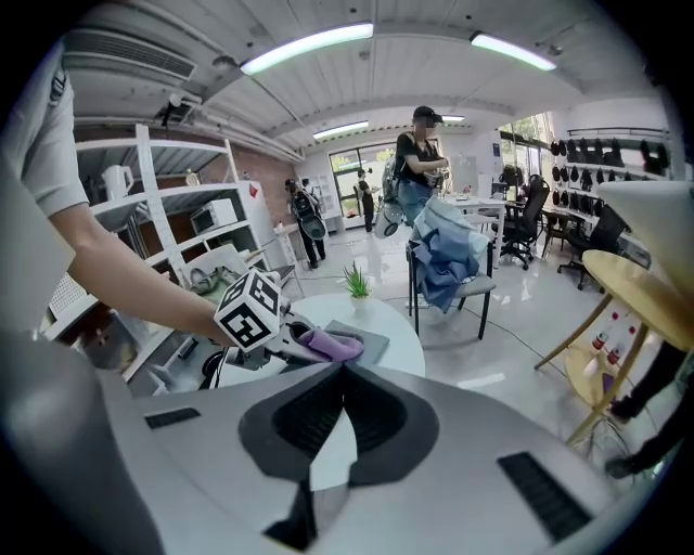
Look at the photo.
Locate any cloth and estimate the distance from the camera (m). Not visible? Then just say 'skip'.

x=332, y=345, 0.3 m

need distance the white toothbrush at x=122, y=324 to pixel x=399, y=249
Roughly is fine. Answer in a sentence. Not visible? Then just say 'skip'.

skip

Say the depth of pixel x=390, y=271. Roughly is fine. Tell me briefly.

2.1 m.

